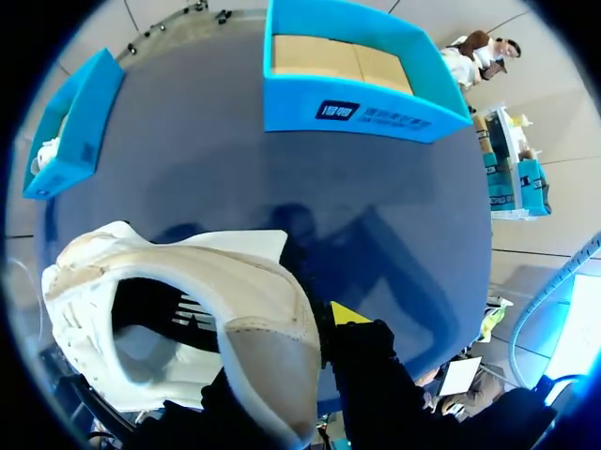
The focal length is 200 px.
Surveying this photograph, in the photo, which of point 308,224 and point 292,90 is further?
point 308,224

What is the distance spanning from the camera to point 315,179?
32.1 cm

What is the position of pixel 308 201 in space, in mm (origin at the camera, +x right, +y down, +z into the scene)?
(-9, -48, 319)

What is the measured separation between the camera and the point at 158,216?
0.853ft

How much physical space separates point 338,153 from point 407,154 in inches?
6.31

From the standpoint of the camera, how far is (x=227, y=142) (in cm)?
28.6

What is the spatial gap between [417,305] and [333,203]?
297 millimetres

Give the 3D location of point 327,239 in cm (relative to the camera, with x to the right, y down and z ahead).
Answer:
(2.2, 1.4, 32.8)

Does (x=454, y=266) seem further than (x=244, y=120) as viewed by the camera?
Yes

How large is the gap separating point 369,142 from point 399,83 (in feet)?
0.736

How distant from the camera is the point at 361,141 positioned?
33.9 centimetres

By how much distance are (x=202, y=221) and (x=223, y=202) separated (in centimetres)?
4.8

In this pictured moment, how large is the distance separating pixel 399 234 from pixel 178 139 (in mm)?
452

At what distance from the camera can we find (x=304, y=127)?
0.302m

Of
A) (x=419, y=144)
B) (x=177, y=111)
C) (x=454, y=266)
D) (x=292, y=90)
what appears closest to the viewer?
(x=292, y=90)

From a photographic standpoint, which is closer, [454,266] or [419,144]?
[419,144]

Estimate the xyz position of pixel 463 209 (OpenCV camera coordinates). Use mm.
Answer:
(397, -57, 414)

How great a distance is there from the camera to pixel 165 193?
0.861 feet

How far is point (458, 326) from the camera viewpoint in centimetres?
43.0

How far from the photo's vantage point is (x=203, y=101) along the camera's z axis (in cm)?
26.9

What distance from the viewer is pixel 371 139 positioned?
0.345 m

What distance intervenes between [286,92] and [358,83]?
8.8 cm

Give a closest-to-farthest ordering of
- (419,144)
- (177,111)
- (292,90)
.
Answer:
(292,90) < (177,111) < (419,144)
